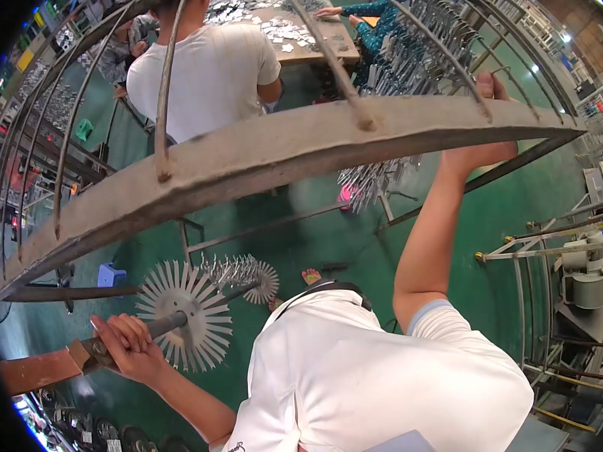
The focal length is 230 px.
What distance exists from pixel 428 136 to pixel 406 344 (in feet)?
0.664

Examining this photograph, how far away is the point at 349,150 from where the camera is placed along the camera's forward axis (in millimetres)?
106

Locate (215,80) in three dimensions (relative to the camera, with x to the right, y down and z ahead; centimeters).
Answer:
(-22.5, -36.1, 46.9)

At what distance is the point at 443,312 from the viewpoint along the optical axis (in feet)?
0.828

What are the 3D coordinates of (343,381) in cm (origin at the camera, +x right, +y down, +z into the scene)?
(3.7, 15.3, 18.7)

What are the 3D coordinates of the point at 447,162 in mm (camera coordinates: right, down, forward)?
(177, -78, 235)

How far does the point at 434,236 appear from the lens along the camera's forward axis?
0.283 m

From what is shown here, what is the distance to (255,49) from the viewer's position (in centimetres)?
46.3

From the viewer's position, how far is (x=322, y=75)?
126.3 cm

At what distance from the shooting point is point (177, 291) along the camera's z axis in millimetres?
366

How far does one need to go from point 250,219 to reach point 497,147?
59.67 inches

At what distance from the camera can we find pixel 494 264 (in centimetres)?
148.6

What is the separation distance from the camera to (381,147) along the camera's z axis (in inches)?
4.34

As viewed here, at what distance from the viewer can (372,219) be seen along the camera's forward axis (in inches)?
62.43
